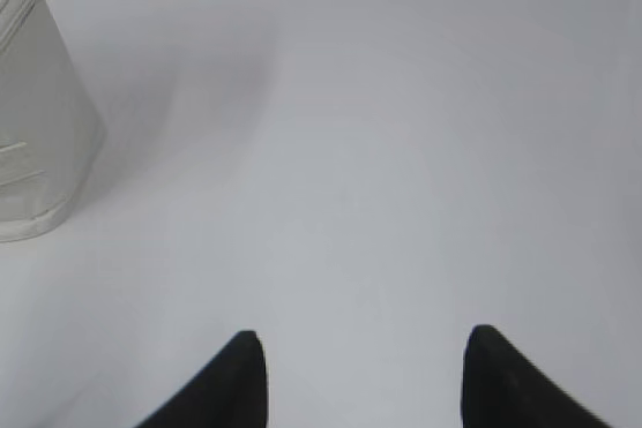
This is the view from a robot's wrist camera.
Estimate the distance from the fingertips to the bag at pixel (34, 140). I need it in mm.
roughly 327 millimetres
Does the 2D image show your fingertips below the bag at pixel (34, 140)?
yes
